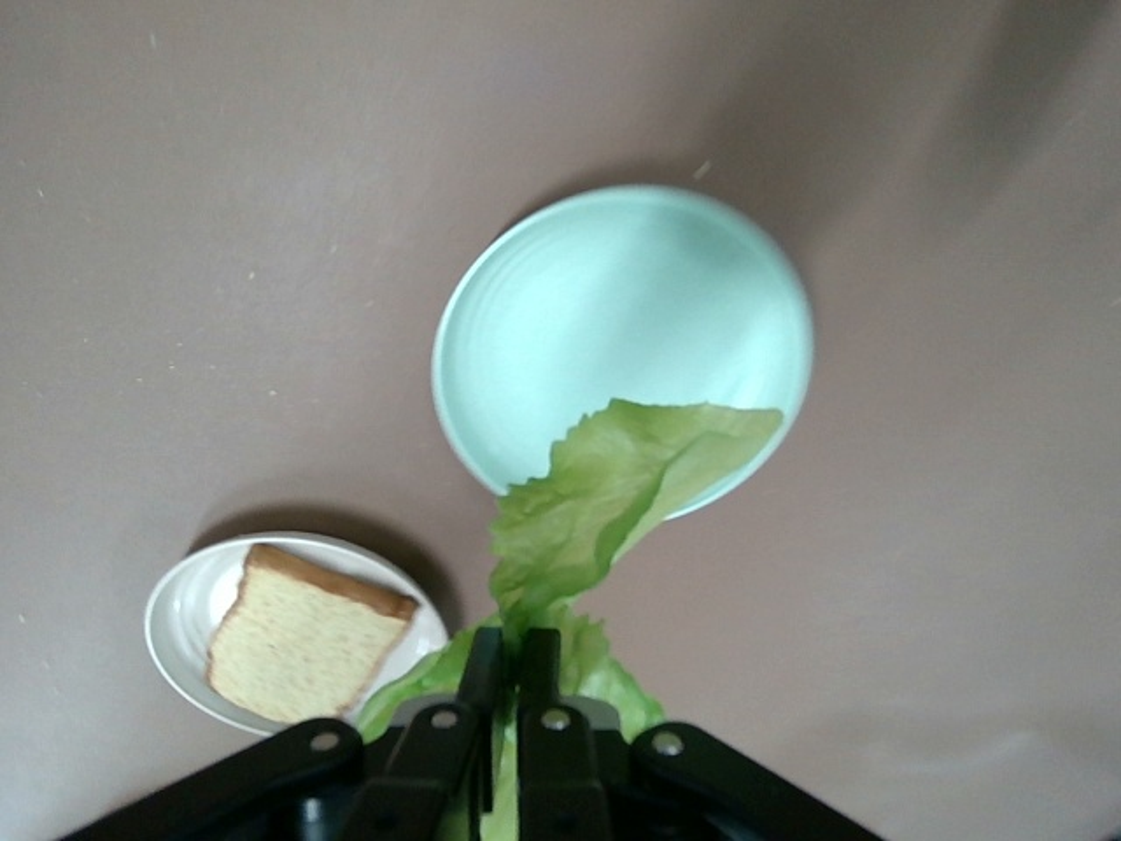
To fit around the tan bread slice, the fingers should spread 10.5 cm.
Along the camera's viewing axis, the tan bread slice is 44.8 cm out.
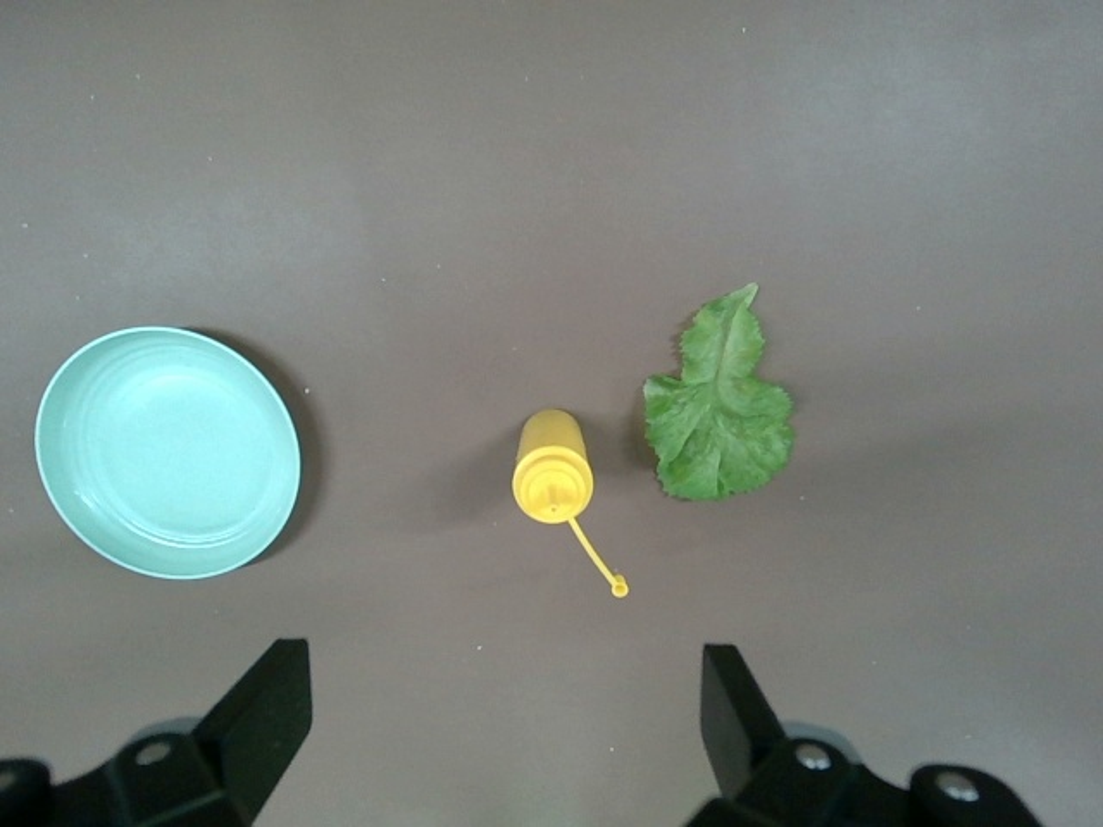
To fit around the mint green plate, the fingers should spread 19.8 cm.
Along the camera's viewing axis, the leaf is 51.8 cm out.
